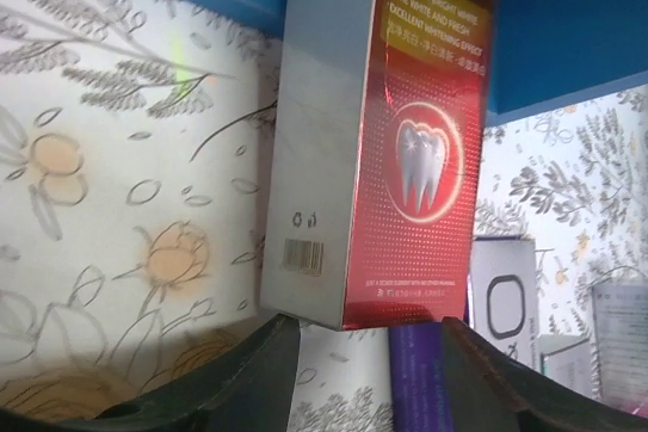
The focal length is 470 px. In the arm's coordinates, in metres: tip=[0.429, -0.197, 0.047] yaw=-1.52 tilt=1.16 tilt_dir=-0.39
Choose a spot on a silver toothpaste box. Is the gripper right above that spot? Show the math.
Silver toothpaste box: at (637, 313)
Where the gripper would land: (368, 325)
Error right in the image ≈ 0.232 m
Error up in the image ≈ 0.005 m
Image right, in the arm's axes = (cos(yaw), sin(yaw)) = (cos(-1.52), sin(-1.52)) = (0.051, -0.999)
Image up, in the arm's axes = (-sin(yaw), cos(yaw)) = (0.999, 0.051)
Move = error right × image right + error up × image up = 0.232 × (0.051, -0.999) + 0.005 × (0.999, 0.051) = (0.017, -0.232) m
New position = tip + move = (0.429, -0.197) + (0.017, -0.232) = (0.446, -0.429) m
Length of the move = √(0.017² + (-0.232)²) = 0.233 m
Lined up (within 0.02 m)? 0.233 ≥ 0.02, so no
